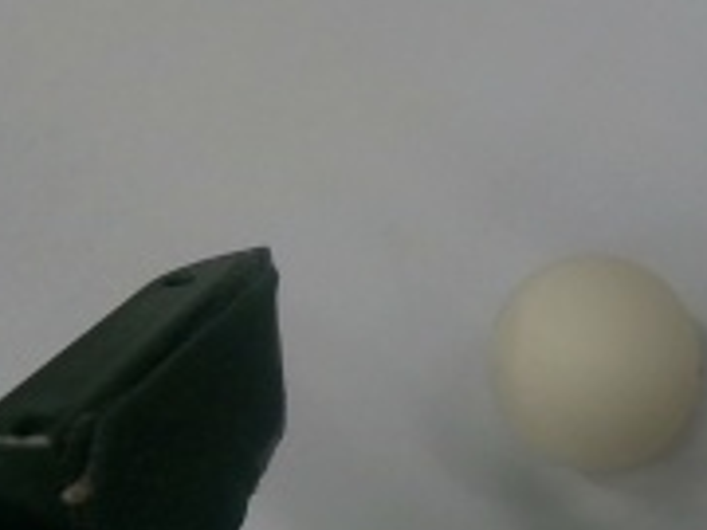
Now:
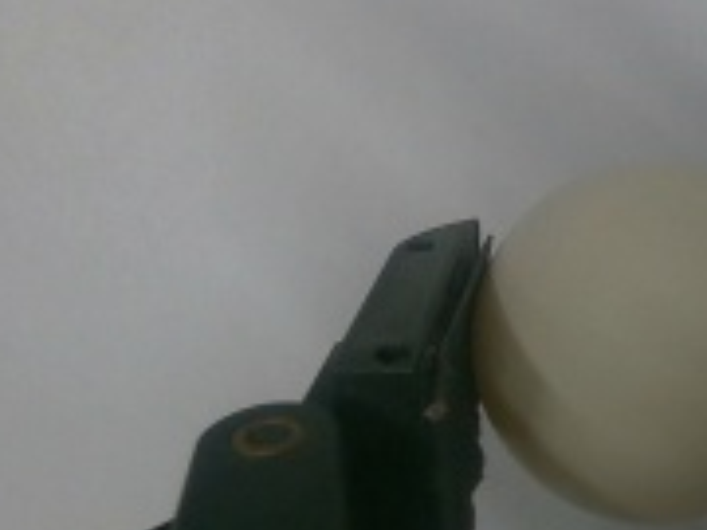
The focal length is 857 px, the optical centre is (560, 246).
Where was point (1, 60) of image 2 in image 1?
[140, 168]
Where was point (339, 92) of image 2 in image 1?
[386, 165]
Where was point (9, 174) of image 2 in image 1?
[139, 242]
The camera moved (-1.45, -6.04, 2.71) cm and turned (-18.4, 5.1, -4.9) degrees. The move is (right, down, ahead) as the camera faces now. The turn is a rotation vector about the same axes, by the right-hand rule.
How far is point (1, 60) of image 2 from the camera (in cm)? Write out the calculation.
In image 1: (140, 168)
Lens distortion: small
Without the rotation = (140, 168) rotated by (18.4, -5.1, 4.9) degrees = (15, -188)
Shift in y = -188 - 60 = -248 px
Pixels from centre = -188 - 246 = -434 px
Depth = (focal length * move down - pixels from centre * move ahead) / shift = (857 * (-6.04) - (-434) * 2.71) / (-248) = (-5176.28 - (-1176.14)) / (-248) = -4000.14 / (-248) = 16.1 cm
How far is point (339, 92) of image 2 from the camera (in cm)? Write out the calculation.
In image 1: (386, 165)
Lens distortion: small
Without the rotation = (386, 165) rotated by (18.4, -5.1, 4.9) degrees = (305, -158)
Shift in y = -158 - 92 = -250 px
Pixels from centre = -158 - 246 = -404 px
Depth = (focal length * move down - pixels from centre * move ahead) / shift = (857 * (-6.04) - (-404) * 2.71) / (-250) = (-5176.28 - (-1094.84)) / (-250) = -4081.44 / (-250) = 16.3 cm
